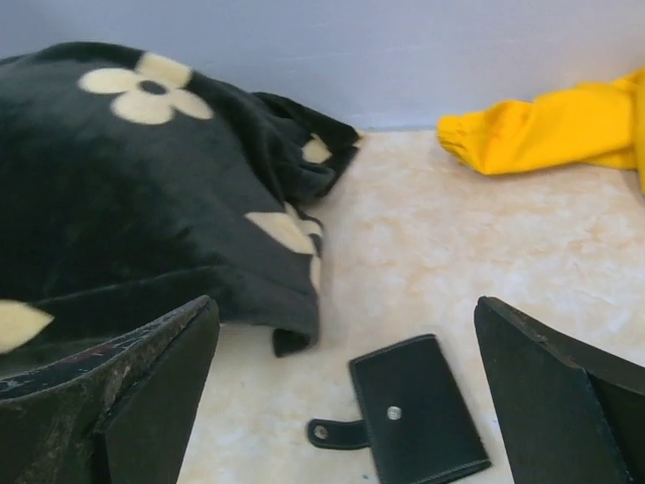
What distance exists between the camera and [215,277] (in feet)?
1.017

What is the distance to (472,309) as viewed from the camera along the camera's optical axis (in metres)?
0.371

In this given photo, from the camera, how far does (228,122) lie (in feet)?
1.413

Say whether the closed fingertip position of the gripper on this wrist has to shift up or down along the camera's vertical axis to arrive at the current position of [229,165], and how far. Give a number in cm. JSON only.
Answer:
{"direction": "up", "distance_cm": 8.8}

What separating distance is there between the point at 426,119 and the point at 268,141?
219 mm

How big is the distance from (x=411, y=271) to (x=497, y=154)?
0.506 ft

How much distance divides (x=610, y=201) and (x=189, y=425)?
16.94 inches

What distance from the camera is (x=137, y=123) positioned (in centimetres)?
35.2

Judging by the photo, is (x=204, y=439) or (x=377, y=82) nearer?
(x=204, y=439)

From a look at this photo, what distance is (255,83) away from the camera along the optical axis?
0.572 meters

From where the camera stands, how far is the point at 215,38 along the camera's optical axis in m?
0.534

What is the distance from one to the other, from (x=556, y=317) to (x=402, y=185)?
0.217 metres

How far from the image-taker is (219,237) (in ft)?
1.097

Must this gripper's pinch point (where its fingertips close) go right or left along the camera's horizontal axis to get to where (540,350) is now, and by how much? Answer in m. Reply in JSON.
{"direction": "right", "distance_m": 0.041}

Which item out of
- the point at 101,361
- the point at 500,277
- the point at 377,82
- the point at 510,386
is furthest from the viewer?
the point at 377,82

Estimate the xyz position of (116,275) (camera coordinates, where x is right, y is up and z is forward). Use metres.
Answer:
(-0.142, -0.023, 0.313)

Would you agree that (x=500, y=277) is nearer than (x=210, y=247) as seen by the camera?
No

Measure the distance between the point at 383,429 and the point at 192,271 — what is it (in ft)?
0.577

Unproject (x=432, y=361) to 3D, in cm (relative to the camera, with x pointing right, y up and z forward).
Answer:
(8.6, -9.3, 33.2)

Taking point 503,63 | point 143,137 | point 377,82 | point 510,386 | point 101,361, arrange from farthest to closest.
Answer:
point 377,82 → point 503,63 → point 143,137 → point 510,386 → point 101,361

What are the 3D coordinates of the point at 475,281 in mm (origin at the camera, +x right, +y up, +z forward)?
(140, -36, 387)

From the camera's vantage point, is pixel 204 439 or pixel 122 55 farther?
pixel 122 55

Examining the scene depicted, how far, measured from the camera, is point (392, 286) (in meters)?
0.407

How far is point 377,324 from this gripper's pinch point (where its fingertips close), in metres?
0.247

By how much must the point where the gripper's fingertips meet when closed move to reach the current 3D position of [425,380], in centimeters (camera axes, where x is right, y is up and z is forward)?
(7.0, -8.4, 17.6)

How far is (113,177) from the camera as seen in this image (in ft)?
1.063

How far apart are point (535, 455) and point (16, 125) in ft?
1.286
